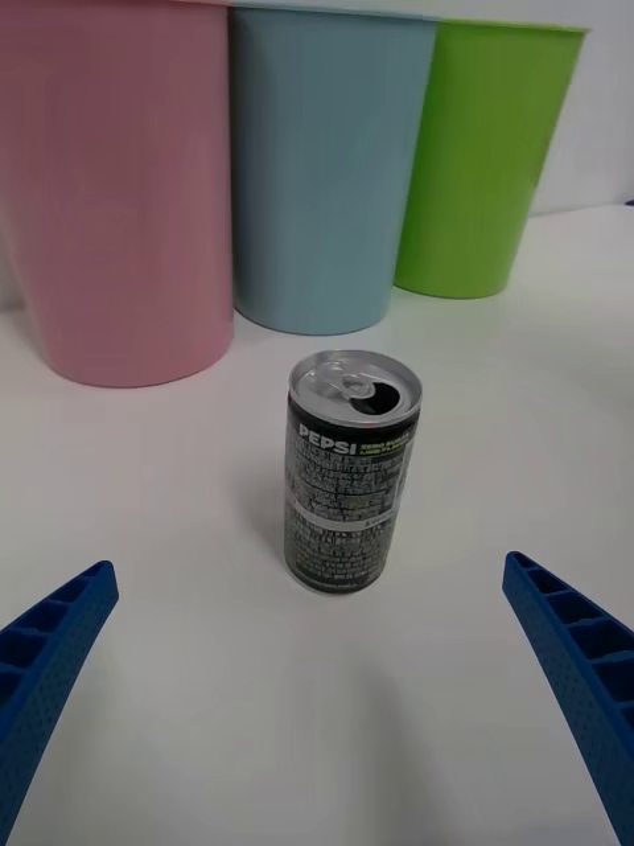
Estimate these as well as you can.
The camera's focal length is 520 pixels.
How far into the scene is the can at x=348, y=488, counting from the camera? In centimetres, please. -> Estimated at 19.9 centimetres.
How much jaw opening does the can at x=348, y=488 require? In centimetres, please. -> Maybe 5.0 centimetres.
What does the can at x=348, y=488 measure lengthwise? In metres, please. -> Around 0.111 metres, longest side.
